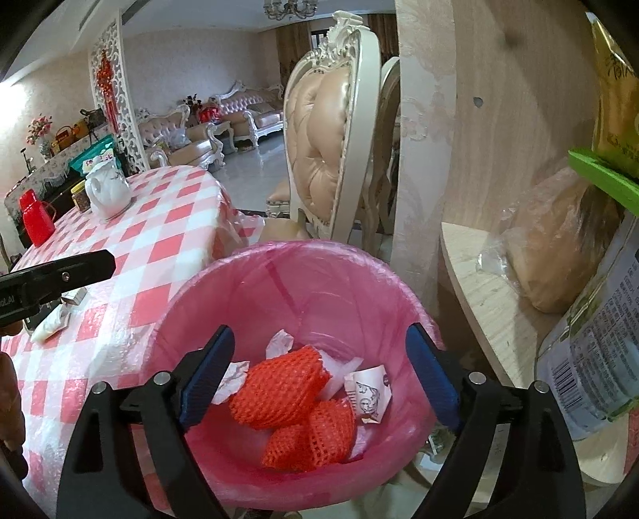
- Find out if the wooden shelf at pixel column 479, row 280 is farther than 400 millimetres from the camera
- No
- Find out if the spot at pixel column 445, row 228 is farther than 170 millimetres from the camera
- Yes
- Find out if the spot at pixel column 245, row 194 is farther than 5000 millimetres from the camera
- No
- Find out if the spot at pixel column 468, row 374 is farther than 100 millimetres from the camera
- No
- Find out if the spot at pixel column 328, row 132 is farther than 900 millimetres from the camera
- No
- Find out if the spot at pixel column 157, row 285 is farther than 100 millimetres from the camera
- Yes
- If I'm looking through this camera, how far away is the spot at pixel column 180, row 161? Roughly is fine.
- 2295 millimetres
- Say the depth of the spot at pixel column 512, row 215. Roughly is fine.
- 160 millimetres
